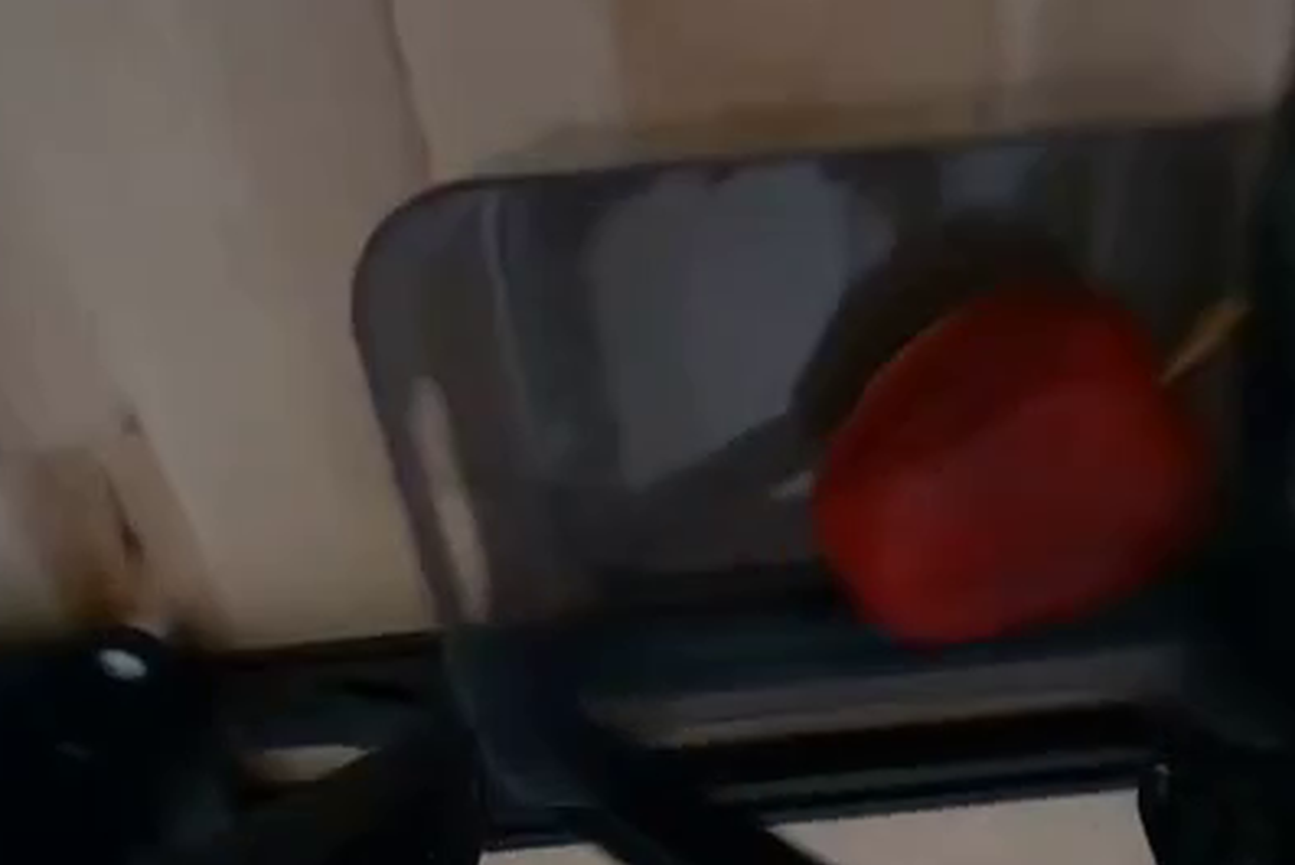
How much jaw opening does the red apple require (metres)? Reply in plain English.
About 0.081 m, judging by the image.
What distance is there between the grey bin at pixel x=637, y=357 and the red apple at pixel x=1016, y=455 (metres)? Reply in plain English.
That's roughly 0.100 m.
what is distance of the grey bin to the camera
Use metres. Reply in plain English.
Approximately 0.265 m.
